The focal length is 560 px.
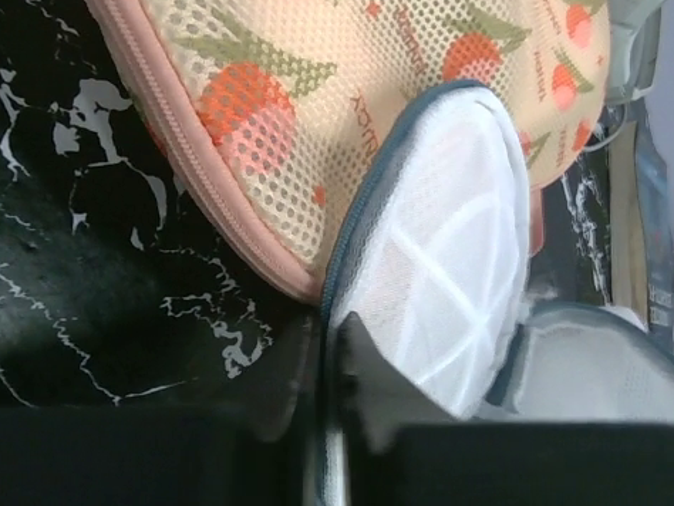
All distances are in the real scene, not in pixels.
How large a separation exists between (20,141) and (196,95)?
51 mm

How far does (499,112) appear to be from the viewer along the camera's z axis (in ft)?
0.602

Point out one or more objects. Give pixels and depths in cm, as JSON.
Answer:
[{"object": "floral pouch", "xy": [351, 19], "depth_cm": 15.3}]

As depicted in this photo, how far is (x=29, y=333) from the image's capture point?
5.02 inches

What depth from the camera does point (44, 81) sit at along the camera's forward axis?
13.3 centimetres

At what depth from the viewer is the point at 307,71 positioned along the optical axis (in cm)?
13.5

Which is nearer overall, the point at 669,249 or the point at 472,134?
the point at 472,134

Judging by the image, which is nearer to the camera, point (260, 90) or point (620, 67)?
point (260, 90)

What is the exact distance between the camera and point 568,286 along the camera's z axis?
0.378m

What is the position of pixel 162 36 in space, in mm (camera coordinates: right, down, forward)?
(-32, -40, 103)

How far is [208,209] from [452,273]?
0.272ft

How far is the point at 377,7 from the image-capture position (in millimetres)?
163

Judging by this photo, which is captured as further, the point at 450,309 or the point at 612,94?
the point at 612,94

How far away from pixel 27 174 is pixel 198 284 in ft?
0.176

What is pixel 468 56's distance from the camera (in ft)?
0.639

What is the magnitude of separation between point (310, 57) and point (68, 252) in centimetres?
7.6

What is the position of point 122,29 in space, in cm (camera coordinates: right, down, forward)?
(-3.9, -4.1, 10.0)

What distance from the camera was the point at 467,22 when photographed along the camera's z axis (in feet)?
0.629
